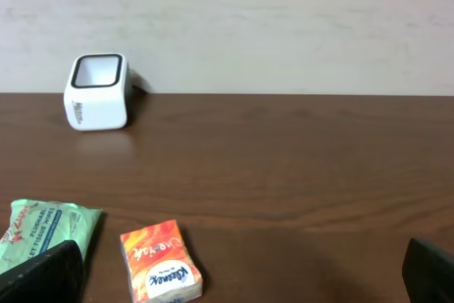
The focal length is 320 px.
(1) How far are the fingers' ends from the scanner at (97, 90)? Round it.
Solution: around 43 centimetres
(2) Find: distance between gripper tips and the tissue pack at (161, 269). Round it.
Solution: around 17 centimetres
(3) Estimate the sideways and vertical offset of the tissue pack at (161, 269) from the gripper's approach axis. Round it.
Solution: left by 6 centimetres, down by 11 centimetres
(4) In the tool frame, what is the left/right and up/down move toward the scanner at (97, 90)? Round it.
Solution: left by 21 centimetres, down by 4 centimetres
